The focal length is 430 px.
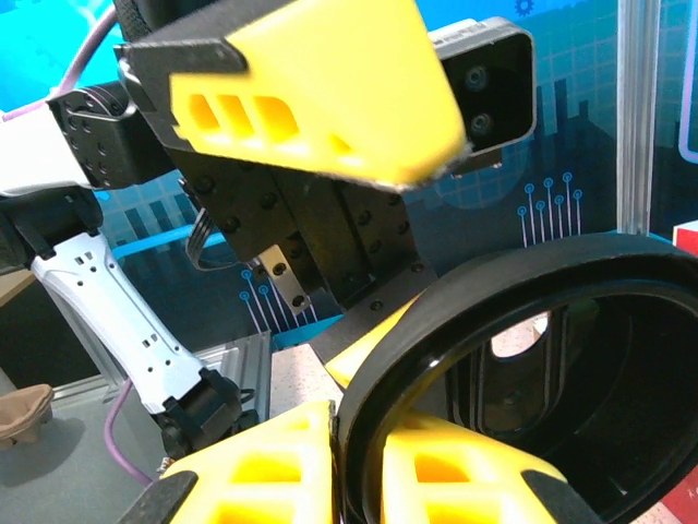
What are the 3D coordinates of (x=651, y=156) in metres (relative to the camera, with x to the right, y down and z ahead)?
(0.531, -0.194, 0.745)

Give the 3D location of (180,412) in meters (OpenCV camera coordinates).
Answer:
(-0.175, 0.150, 0.437)

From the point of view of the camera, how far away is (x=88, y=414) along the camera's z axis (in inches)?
28.93

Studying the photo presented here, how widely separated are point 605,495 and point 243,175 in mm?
134

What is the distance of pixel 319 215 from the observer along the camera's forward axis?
160 millimetres

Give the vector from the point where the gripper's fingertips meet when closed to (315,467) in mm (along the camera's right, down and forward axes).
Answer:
(-7, -4, -29)

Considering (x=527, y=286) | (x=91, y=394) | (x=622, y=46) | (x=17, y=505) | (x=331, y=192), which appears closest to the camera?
(x=527, y=286)

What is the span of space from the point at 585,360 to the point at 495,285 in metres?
0.06

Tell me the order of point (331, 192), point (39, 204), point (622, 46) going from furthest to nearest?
point (622, 46) → point (39, 204) → point (331, 192)

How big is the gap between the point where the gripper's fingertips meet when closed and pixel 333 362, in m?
0.07

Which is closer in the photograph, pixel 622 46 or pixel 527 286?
pixel 527 286

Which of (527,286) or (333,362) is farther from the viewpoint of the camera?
(333,362)

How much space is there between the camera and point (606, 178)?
0.79 metres

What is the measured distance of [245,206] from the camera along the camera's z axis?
14.2 cm

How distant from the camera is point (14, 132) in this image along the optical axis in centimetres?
29.6

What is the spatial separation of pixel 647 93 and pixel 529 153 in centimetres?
20.3

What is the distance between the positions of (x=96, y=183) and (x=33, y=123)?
0.213ft

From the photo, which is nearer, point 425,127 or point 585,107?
point 425,127

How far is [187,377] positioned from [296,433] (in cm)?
42.4

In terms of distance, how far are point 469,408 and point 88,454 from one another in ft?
2.42

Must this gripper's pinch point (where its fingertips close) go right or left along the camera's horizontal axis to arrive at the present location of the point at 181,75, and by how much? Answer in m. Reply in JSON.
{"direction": "left", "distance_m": 0.034}

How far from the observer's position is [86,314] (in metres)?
0.42

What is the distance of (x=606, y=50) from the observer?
69.8 centimetres

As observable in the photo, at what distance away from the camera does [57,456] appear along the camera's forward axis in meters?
0.66

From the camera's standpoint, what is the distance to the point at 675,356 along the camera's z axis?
0.305 ft

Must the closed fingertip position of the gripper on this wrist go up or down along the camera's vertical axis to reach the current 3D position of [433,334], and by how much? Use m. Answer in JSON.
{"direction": "up", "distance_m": 0.024}

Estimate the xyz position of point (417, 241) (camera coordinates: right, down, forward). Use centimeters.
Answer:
(12.3, -4.6, 79.2)
